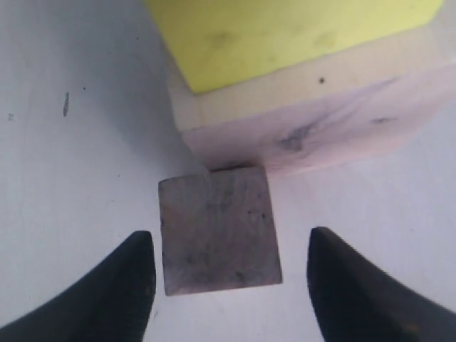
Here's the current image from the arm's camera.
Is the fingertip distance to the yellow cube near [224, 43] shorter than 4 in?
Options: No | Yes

Yes

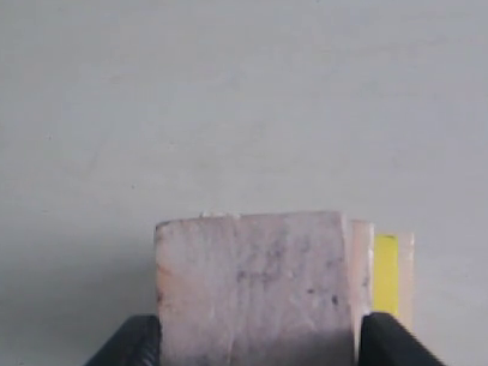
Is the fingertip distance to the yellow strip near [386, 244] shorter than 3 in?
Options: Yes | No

No

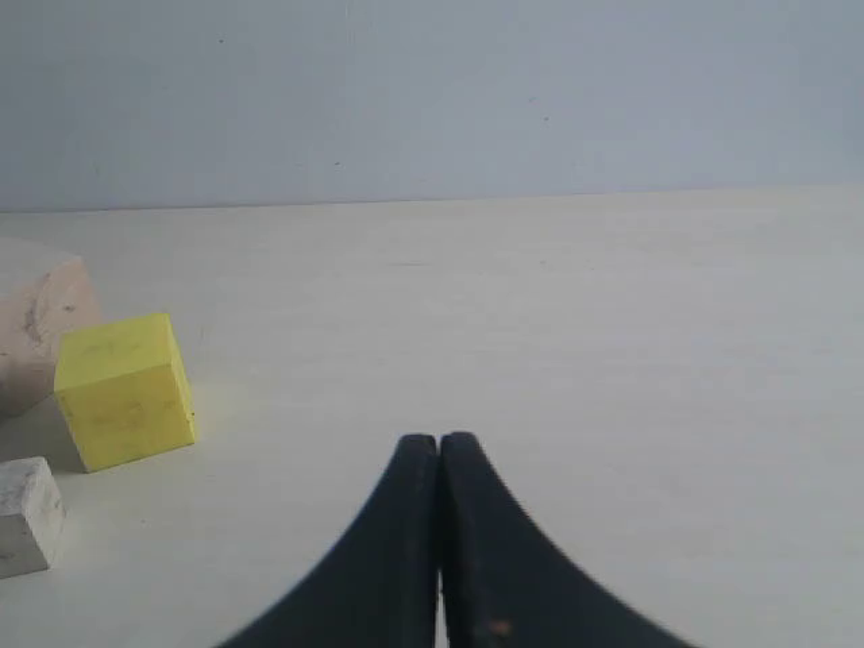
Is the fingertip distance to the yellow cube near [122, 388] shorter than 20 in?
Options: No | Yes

Yes

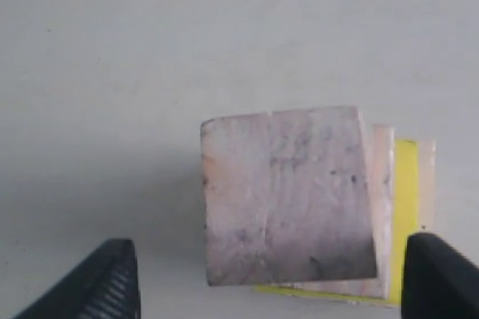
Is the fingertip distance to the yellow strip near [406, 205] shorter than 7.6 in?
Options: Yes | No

Yes

